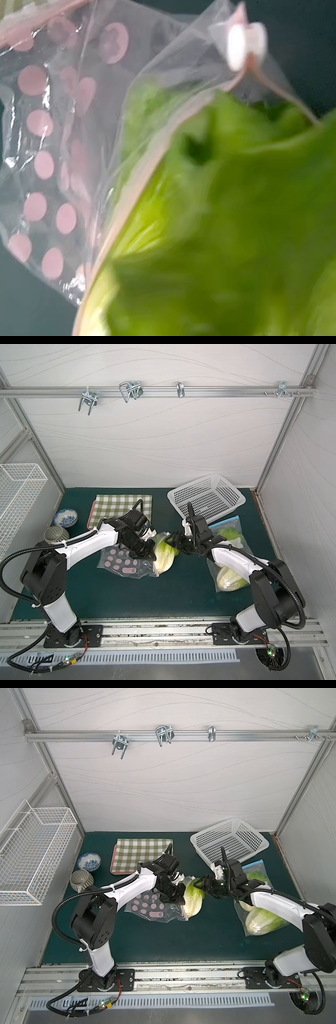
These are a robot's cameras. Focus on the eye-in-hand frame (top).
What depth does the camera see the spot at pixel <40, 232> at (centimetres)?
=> approx. 36.5 cm
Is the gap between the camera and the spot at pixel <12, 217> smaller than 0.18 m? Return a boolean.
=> false
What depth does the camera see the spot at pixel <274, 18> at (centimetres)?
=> approx. 19.3 cm
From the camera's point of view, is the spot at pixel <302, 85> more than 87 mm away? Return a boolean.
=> true
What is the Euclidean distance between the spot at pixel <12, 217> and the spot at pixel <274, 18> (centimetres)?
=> approx. 32.9 cm
